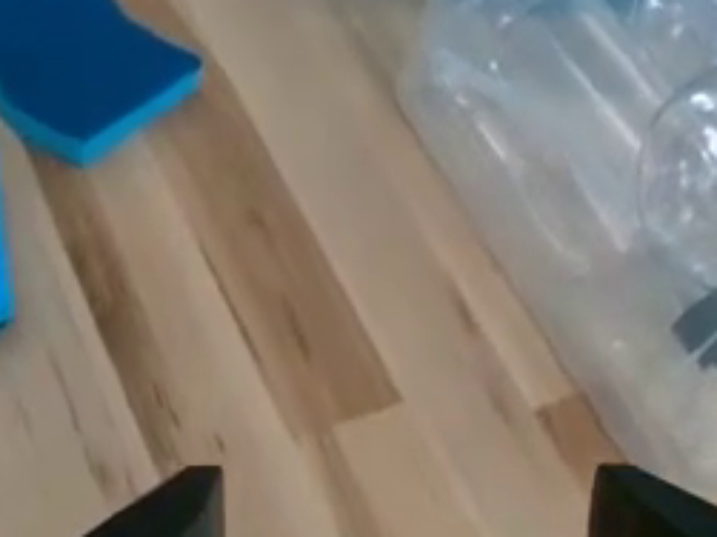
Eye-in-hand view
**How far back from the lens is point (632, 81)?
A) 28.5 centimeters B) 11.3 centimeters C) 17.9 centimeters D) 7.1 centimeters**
A

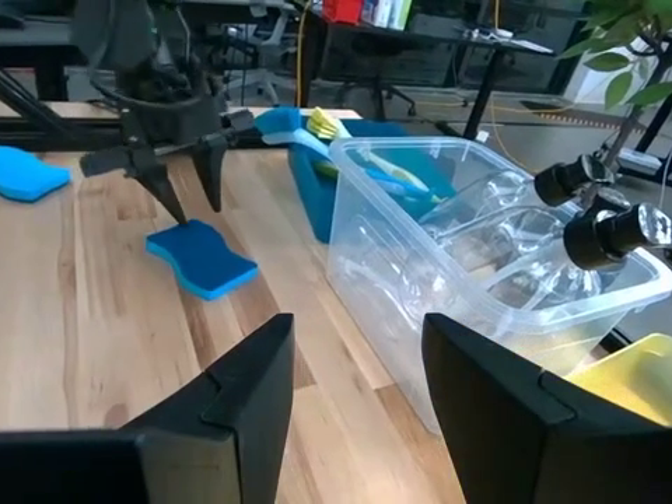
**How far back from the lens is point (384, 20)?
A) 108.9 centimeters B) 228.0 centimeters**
B

